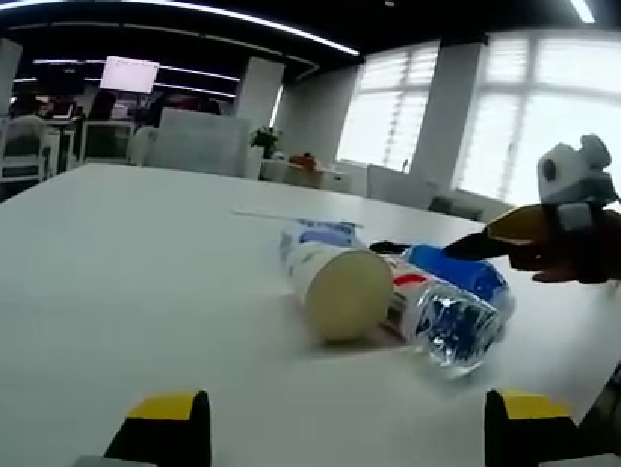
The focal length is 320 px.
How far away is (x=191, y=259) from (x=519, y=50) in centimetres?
327.3

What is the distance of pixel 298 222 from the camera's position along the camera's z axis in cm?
54.6

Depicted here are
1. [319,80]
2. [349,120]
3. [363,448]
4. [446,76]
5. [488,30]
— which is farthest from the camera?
[319,80]

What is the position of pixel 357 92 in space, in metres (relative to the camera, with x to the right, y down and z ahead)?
(0.661, -2.159, 4.546)

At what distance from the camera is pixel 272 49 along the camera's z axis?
5.05m

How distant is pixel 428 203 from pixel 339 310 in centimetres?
209.2

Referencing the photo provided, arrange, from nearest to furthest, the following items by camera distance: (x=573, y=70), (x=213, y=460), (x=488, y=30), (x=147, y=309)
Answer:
(x=213, y=460)
(x=147, y=309)
(x=573, y=70)
(x=488, y=30)

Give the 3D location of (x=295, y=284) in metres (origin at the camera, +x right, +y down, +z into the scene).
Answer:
(-0.013, 0.042, 0.259)

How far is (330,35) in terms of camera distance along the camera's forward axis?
4.17m

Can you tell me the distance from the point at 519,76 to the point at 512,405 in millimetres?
3172

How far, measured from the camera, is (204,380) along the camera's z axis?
17.4 cm

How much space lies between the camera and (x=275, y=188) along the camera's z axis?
3.672 ft

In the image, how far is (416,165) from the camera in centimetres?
327.0

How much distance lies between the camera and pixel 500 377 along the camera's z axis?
21.5cm

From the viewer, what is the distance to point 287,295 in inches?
12.38

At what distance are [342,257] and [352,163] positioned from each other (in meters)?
4.24

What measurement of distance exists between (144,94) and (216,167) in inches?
96.93

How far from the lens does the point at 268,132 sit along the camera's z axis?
3.87 meters

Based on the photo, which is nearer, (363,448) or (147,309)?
(363,448)

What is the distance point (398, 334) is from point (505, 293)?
13.7 cm

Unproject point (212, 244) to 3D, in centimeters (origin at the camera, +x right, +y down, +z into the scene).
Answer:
(-13.4, 1.3, 42.1)

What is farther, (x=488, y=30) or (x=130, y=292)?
(x=488, y=30)

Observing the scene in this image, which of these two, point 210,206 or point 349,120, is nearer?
point 210,206
